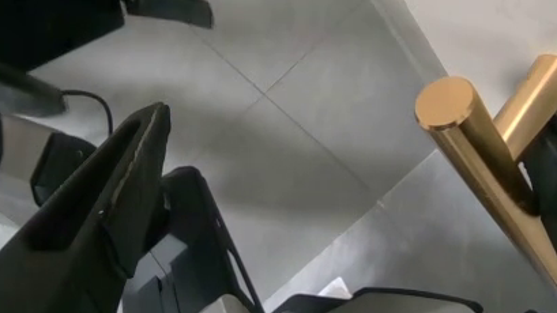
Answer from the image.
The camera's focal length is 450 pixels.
point 289,83 distance from lens	0.672 m
point 267,253 range from camera	0.908 m
point 301,113 distance from viewpoint	0.714 m
distance between point 289,83 and point 290,45	0.063 m
point-to-point distance point 301,113–point 82,108	0.316 m
which nearer point 82,108 or point 399,121	point 82,108
distance camera to point 232,101	0.669 m
camera range to point 290,45	0.631 m
